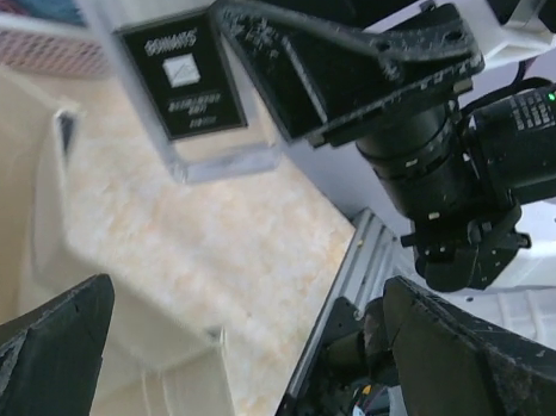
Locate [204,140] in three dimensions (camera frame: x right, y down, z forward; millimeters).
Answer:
(-43, -40, 273)

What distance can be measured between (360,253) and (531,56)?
53.3 centimetres

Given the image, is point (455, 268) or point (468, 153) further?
point (455, 268)

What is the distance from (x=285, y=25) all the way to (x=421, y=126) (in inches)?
4.06

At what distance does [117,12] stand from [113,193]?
0.305 metres

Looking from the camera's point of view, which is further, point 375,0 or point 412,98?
point 375,0

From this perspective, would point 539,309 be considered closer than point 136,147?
Yes

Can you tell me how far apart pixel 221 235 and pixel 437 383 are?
0.480 m

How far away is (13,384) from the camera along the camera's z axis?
0.083 metres

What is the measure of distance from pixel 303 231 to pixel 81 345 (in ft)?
1.886

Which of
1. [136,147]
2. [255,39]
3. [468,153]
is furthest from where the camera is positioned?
[136,147]

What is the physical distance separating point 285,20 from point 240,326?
38.5 centimetres

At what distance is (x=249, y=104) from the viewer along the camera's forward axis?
257mm

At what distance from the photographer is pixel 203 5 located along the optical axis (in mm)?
222

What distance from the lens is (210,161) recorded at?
0.938 ft

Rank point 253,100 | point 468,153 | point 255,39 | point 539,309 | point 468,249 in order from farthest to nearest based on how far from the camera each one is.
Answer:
point 539,309 > point 468,249 > point 468,153 > point 253,100 > point 255,39

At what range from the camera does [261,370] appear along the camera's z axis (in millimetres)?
519

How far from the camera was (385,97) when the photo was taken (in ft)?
0.770

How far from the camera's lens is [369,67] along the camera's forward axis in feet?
0.761

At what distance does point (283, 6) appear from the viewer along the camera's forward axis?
267mm

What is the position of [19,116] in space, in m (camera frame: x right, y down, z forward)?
(-0.116, -0.041, 0.202)

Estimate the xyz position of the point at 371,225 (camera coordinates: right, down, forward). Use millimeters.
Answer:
(158, 31, 807)

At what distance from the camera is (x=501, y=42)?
23.2 cm
